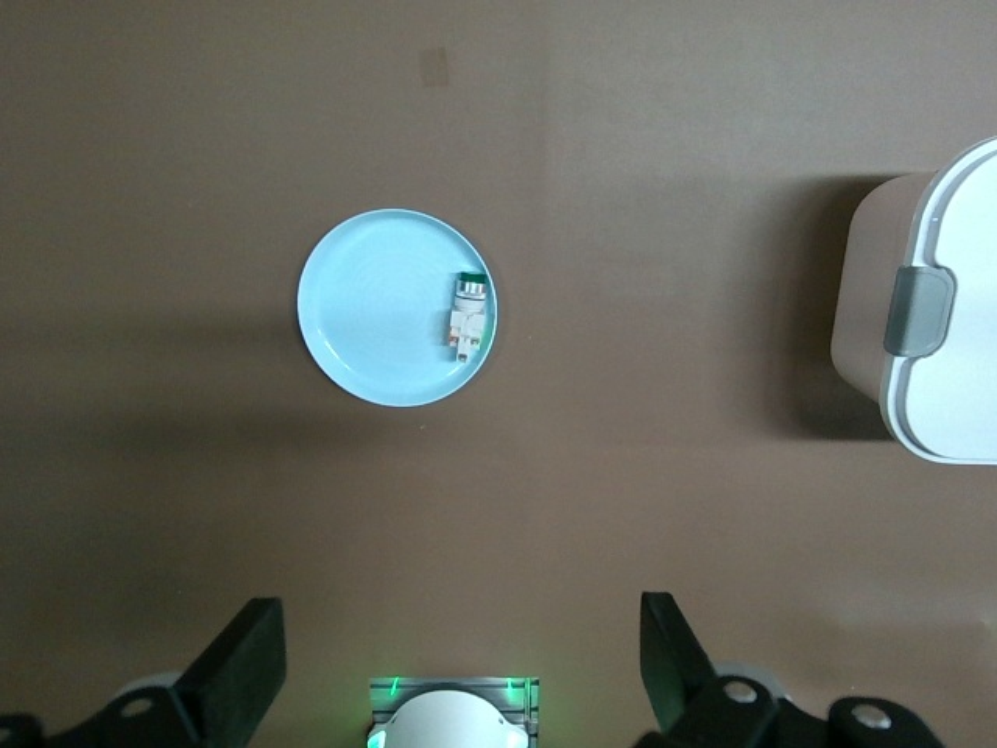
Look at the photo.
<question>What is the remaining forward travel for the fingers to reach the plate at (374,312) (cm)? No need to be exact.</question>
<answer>42</answer>
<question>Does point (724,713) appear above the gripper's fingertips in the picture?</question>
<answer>no</answer>
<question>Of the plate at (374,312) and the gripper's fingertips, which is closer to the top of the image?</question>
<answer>the plate at (374,312)</answer>
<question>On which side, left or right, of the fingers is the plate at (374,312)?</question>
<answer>left</answer>
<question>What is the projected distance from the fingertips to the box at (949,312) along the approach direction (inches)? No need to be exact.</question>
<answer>11</answer>
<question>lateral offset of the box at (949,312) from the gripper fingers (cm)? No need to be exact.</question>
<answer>right: 33</answer>
